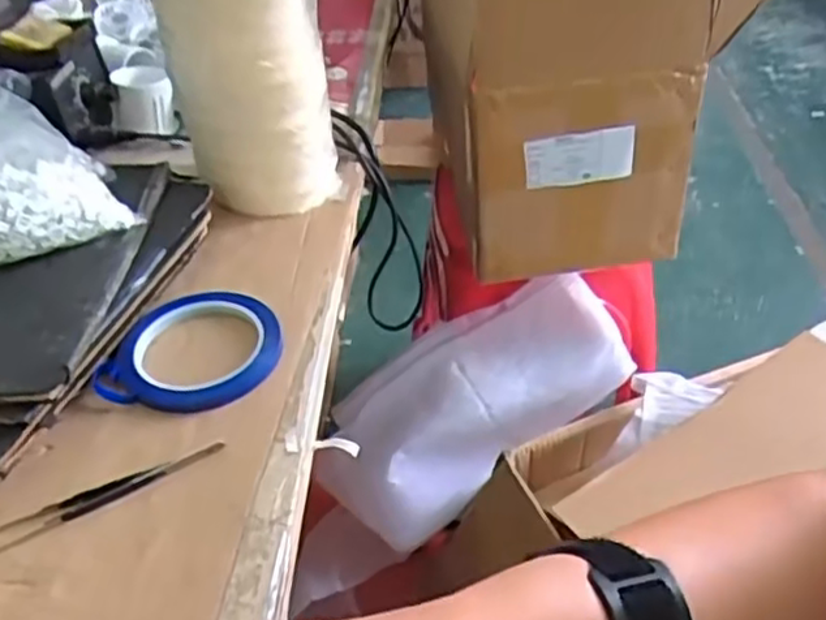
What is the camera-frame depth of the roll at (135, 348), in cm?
51.2
